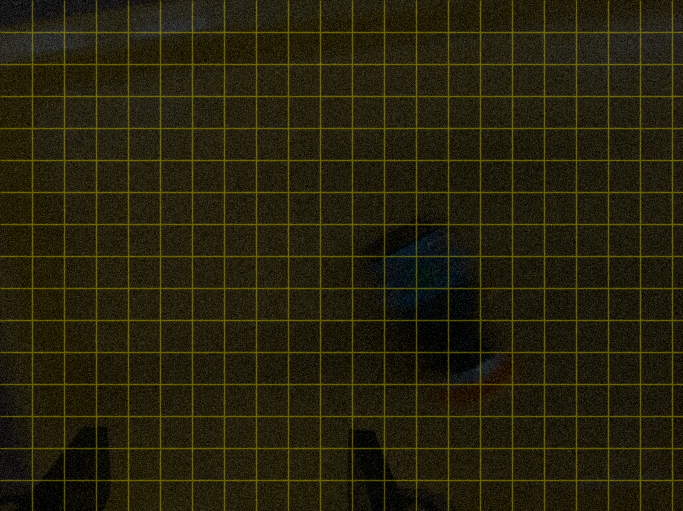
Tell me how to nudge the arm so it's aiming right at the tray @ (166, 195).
3.2 centimeters left; 7.6 centimeters up.
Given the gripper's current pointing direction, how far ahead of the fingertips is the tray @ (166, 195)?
8.1 centimeters.
